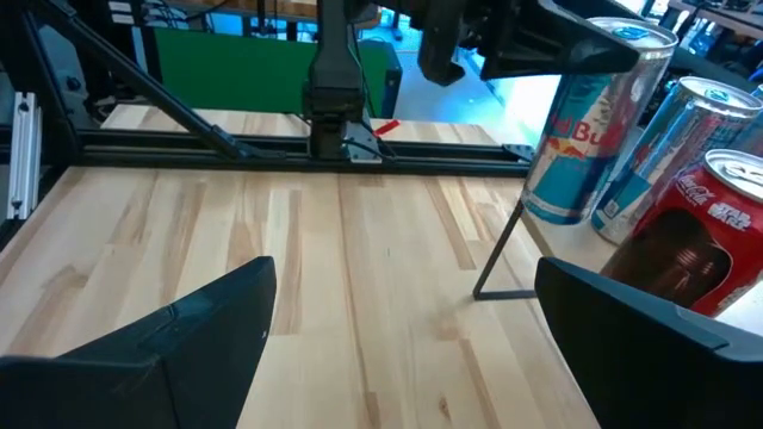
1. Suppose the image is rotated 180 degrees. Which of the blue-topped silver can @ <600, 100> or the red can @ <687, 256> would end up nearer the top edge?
the red can
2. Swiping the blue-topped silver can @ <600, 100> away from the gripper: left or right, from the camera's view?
right
